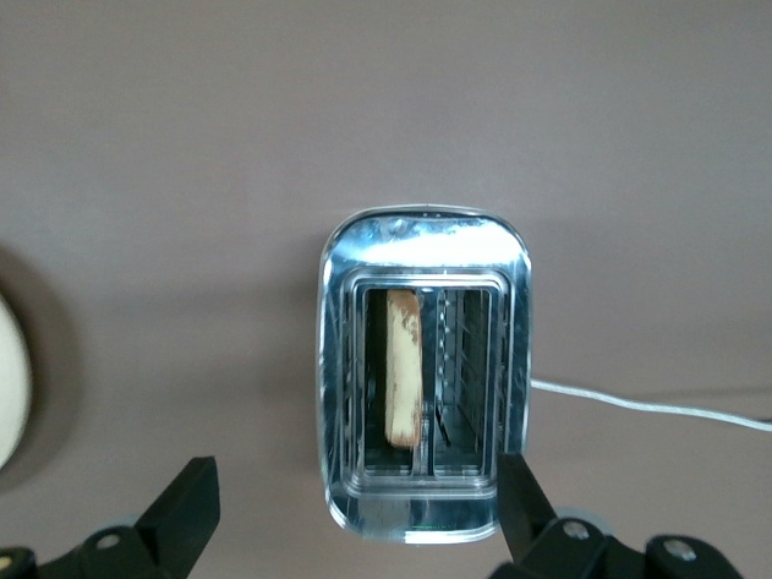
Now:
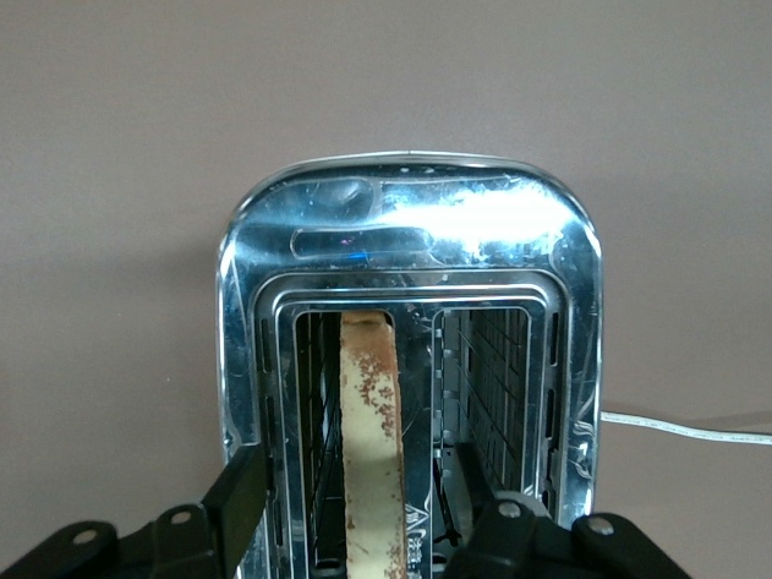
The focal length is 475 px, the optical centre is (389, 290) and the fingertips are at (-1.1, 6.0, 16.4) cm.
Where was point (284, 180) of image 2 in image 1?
[362, 218]
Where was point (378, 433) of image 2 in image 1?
[410, 343]
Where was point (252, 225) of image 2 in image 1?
[345, 241]
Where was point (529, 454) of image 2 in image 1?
[490, 373]
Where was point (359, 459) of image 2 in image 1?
[400, 356]
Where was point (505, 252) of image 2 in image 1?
[478, 259]
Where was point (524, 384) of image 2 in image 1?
[489, 334]
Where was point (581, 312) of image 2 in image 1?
[519, 293]
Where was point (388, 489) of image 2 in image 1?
[414, 372]
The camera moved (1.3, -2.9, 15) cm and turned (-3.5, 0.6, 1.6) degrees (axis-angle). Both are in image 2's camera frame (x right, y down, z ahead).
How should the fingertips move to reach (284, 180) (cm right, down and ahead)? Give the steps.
Match in image 1: (362, 218)
Lens distortion: small
Corrected for the turn = (362, 218) rotated by (3.5, -0.6, -1.6) degrees = (354, 189)
Parallax in x = 354 - 284 = 70 px
Pixels from centre = 354 - 389 = -35 px
Depth = (focal length * move right - pixels from centre * move ahead) / parallax = (475 * 1.3 - (-35) * 15) / 70 = (617.5 - (-525)) / 70 = 1142.5 / 70 = 16.3 cm
Right of the camera = (x - centre x) * depth / focal length = (284 - 389) * 16.3 / 475 = -3.6 cm
Down from the camera = (y - centre y) * depth / focal length = (180 - 290) * 16.3 / 475 = -3.8 cm
From the fingertips = (right, down, depth) - fingertips = (-3.6, -3.8, 16.3) - (-1.1, 6.0, 16.4) = (-2.5, -9.8, -0.1) cm
Between the fingers? no
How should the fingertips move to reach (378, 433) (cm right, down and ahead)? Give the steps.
Match in image 1: (410, 343)
Lens distortion: small
Corrected for the turn = (410, 343) rotated by (3.5, -0.6, -1.6) degrees = (406, 313)
Parallax in y = 313 - 433 = -120 px
Pixels from centre = 313 - 290 = 23 px
Depth = (focal length * move down - pixels from centre * move ahead) / parallax = (475 * (-2.9) - 23 * 15) / (-120) = (-1377.5 - 345) / (-120) = -1722.5 / (-120) = 14.4 cm
Right of the camera = (x - centre x) * depth / focal length = (378 - 389) * 14.4 / 475 = -0.3 cm
Down from the camera = (y - centre y) * depth / focal length = (433 - 290) * 14.4 / 475 = 4.3 cm
From the fingertips = (right, down, depth) - fingertips = (-0.3, 4.3, 14.4) - (-1.1, 6.0, 16.4) = (0.8, -1.7, -2.0) cm
Between the fingers? no
